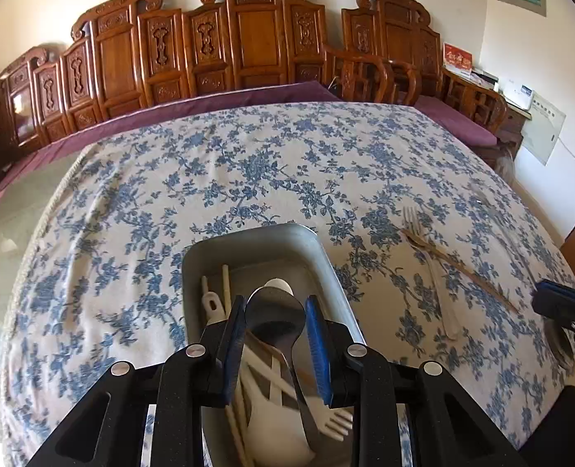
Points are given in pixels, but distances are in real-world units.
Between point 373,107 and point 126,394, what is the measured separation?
0.767 m

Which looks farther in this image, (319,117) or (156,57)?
(156,57)

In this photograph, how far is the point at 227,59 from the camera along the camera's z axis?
98.1 cm

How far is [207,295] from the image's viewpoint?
218mm

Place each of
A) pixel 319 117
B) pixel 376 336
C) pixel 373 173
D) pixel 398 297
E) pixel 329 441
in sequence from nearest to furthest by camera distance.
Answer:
pixel 329 441 < pixel 376 336 < pixel 398 297 < pixel 373 173 < pixel 319 117

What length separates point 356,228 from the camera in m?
0.309

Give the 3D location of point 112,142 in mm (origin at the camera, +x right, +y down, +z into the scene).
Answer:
(-430, -230, 490)

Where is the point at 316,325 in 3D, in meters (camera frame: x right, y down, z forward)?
(0.012, 0.037, 0.097)

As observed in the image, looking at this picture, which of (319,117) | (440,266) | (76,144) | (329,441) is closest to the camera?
(329,441)

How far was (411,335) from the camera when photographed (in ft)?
0.704

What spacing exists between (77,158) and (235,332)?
66.5cm

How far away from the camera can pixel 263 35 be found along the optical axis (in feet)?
3.112

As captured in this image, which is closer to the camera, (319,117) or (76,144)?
(319,117)

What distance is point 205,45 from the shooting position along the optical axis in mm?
916

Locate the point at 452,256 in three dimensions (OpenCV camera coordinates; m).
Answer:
(0.217, 0.029, 0.281)

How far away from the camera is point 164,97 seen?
100.6 cm

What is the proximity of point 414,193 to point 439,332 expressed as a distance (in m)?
0.226

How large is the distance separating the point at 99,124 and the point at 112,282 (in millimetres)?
1166

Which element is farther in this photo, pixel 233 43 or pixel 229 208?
pixel 233 43

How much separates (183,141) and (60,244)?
312 mm

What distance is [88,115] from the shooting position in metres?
0.908

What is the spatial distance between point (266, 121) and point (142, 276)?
41.6 centimetres

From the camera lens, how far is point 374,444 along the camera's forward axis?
1.65 inches
